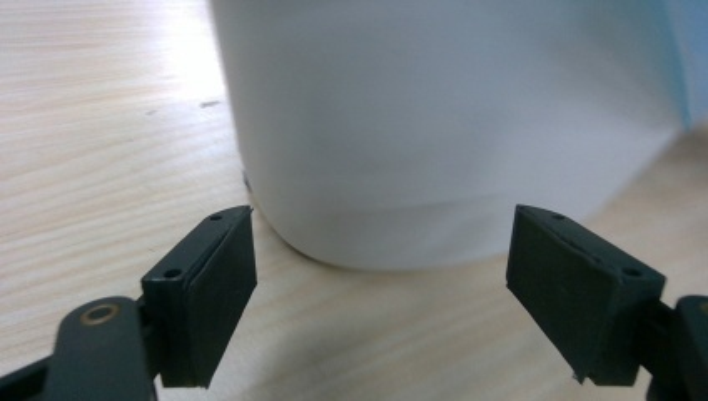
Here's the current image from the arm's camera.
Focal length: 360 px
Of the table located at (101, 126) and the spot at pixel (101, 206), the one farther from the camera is the table located at (101, 126).
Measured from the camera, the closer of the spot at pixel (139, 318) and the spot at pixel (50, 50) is the spot at pixel (139, 318).
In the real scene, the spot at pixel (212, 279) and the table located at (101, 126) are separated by one hundred seventy-three millimetres, point to point.
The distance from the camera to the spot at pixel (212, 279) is seventy-four millimetres.
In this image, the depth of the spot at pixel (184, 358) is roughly sixty-eight millimetres.
